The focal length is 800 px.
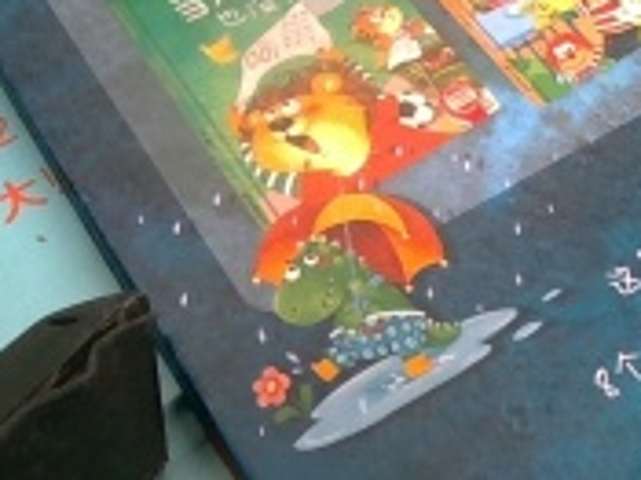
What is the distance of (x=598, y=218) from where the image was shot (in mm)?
100

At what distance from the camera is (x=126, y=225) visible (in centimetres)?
10.2

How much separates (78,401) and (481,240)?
51 millimetres

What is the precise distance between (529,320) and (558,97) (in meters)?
0.04

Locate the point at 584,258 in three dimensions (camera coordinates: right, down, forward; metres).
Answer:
(0.033, 0.002, 0.097)

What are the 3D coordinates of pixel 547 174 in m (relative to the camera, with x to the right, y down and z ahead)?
(0.030, -0.009, 0.104)

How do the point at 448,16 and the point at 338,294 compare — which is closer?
the point at 338,294

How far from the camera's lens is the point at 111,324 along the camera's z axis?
0.08 m

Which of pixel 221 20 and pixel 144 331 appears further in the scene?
pixel 221 20

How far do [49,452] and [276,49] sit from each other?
0.07m

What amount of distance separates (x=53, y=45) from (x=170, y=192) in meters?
0.03

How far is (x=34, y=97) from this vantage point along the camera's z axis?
0.11m

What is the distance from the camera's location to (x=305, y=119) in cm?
10.9

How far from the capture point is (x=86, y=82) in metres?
0.11

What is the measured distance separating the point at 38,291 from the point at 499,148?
0.07m

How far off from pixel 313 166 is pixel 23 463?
0.05 metres

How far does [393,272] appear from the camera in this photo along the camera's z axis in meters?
0.10

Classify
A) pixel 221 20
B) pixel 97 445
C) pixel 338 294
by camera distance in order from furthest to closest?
pixel 221 20
pixel 338 294
pixel 97 445

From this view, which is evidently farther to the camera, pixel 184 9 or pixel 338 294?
pixel 184 9

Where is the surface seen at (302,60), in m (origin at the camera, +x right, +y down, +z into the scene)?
(-0.002, -0.025, 0.114)

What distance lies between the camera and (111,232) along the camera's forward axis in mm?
101

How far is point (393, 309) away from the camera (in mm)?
94

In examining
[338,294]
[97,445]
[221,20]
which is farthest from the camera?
[221,20]
